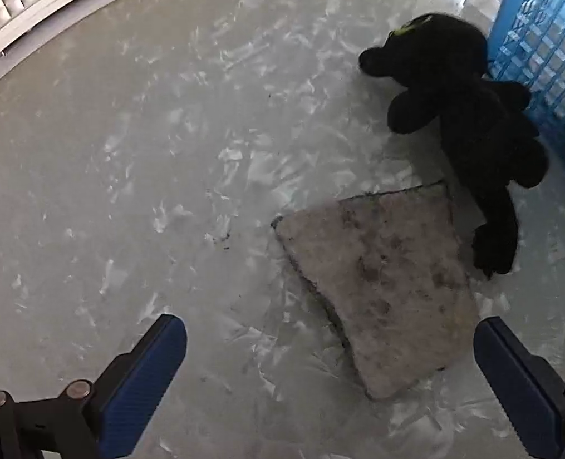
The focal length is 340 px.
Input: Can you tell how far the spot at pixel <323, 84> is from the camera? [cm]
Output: 20.7 centimeters
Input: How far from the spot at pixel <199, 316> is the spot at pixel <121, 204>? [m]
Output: 0.079 meters
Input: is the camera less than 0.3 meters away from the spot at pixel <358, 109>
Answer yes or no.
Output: Yes
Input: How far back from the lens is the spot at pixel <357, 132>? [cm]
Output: 19.3 centimeters
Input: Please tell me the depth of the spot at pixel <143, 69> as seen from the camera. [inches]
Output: 8.6 inches
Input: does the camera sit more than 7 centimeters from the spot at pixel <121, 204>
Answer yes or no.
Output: Yes
